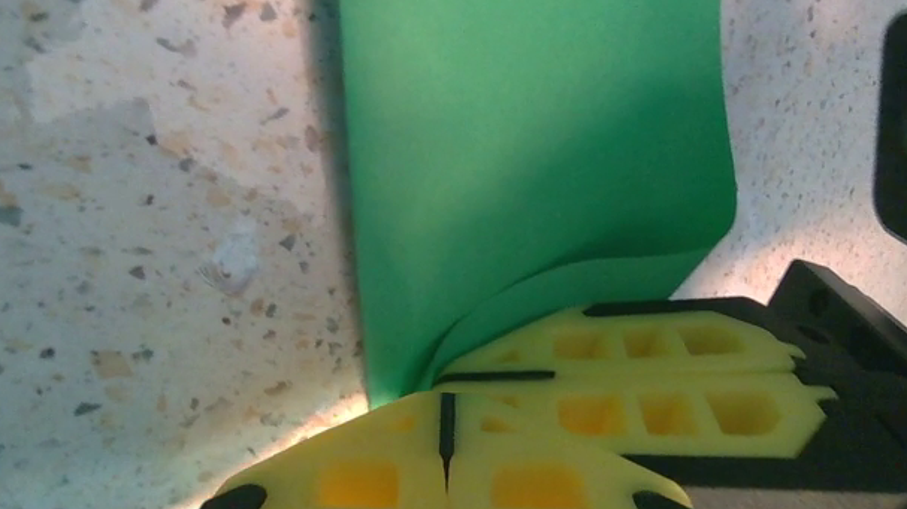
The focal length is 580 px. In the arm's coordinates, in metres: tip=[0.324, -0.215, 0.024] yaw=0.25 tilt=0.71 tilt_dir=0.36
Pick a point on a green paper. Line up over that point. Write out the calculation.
Green paper: pixel (531, 78)
Spot straight below the gripper: (401, 383)
Gap right in the picture ≈ 0.029 m
Gap up in the picture ≈ 0.050 m
Picture right, in the arm's axes = (cos(yaw), sin(yaw)) = (cos(0.25), sin(0.25)) = (0.969, 0.247)
Picture up, in the arm's axes = (-sin(yaw), cos(yaw)) = (-0.247, 0.969)
Move = gap right × picture right + gap up × picture up = 0.029 × (0.969, 0.247) + 0.050 × (-0.247, 0.969) = (0.016, 0.056) m
Target = tip + move = (0.324, -0.215) + (0.016, 0.056) = (0.340, -0.159) m
Distance to move = √(0.016² + 0.056²) = 0.058 m
Already lined up (within 0.02 m)? 0.058 ≥ 0.02, so no
